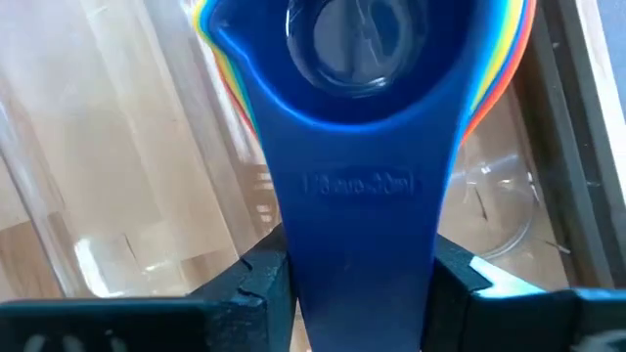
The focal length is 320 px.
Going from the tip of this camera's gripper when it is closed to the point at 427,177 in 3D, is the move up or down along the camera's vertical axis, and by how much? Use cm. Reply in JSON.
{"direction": "up", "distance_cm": 1.8}

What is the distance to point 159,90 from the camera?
0.510ft

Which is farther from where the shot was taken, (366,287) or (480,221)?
(480,221)

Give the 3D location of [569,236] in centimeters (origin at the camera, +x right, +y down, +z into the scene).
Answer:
(12.3, 2.9, 15.4)

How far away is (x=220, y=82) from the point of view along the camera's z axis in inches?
6.07

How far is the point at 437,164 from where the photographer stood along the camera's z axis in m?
0.07

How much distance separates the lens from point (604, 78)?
0.434 ft

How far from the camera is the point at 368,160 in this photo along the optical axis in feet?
0.22

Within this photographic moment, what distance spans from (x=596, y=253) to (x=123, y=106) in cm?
23.9

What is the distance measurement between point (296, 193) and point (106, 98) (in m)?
0.14

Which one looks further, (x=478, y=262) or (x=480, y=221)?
(x=480, y=221)

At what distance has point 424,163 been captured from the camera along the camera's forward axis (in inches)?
2.63

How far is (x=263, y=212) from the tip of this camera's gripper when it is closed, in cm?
6.3

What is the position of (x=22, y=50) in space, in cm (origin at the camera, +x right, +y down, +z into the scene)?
(-14.6, -6.2, 15.5)

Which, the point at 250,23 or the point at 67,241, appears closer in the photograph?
the point at 250,23

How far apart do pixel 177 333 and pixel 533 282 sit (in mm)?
180

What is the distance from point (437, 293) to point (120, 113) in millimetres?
162

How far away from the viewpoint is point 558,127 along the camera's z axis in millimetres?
143

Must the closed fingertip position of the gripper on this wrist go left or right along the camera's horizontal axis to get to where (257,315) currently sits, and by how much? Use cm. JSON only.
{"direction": "left", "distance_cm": 2.1}

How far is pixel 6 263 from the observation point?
166 mm

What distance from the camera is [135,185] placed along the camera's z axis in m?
0.16

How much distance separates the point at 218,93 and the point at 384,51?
4.13 inches

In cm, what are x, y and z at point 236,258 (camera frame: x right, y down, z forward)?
(-4.2, 4.2, 16.3)

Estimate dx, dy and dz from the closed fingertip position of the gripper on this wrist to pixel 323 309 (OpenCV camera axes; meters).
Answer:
(-0.009, 0.018, -0.023)

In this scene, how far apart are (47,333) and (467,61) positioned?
0.07m
